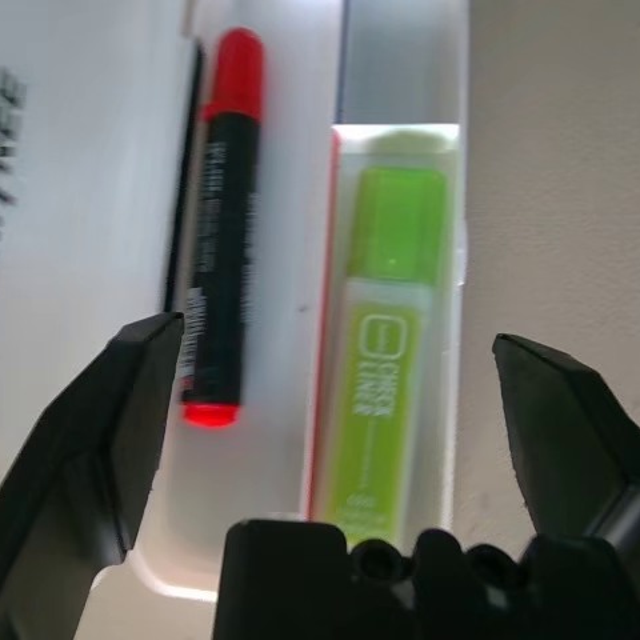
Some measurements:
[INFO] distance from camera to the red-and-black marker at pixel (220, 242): 6.1 inches
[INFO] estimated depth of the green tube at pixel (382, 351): 5.6 inches
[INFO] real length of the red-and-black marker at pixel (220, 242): 5.0 inches
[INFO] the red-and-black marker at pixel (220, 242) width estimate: 0.6 inches
